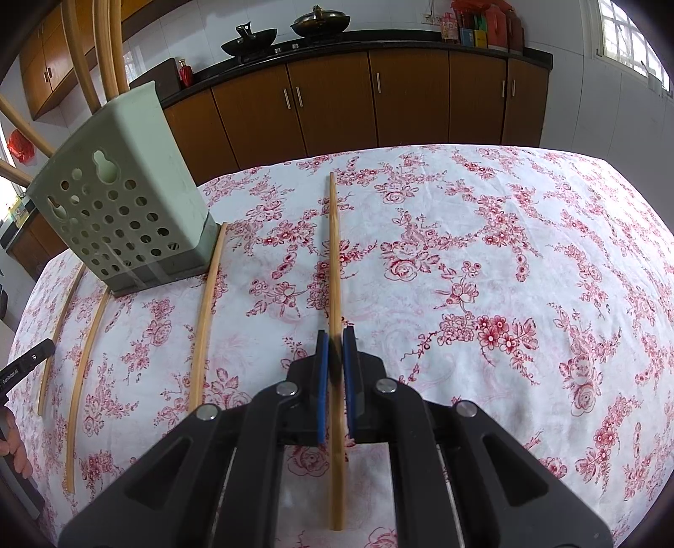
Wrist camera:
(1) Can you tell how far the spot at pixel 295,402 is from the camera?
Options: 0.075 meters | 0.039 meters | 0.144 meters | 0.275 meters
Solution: 0.075 meters
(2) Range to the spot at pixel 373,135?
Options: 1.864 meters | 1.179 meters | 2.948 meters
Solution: 1.179 meters
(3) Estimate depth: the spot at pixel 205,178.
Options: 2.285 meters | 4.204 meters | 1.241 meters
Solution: 1.241 meters
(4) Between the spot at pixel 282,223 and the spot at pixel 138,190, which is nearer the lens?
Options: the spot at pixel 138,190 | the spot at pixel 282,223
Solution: the spot at pixel 138,190
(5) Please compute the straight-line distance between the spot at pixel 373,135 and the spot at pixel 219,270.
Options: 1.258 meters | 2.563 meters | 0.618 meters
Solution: 1.258 meters
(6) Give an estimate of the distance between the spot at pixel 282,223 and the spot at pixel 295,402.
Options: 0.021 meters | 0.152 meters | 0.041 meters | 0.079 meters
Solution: 0.152 meters
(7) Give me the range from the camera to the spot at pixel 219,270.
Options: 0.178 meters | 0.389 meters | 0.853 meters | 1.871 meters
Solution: 0.178 meters
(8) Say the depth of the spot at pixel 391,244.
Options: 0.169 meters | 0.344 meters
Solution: 0.169 meters
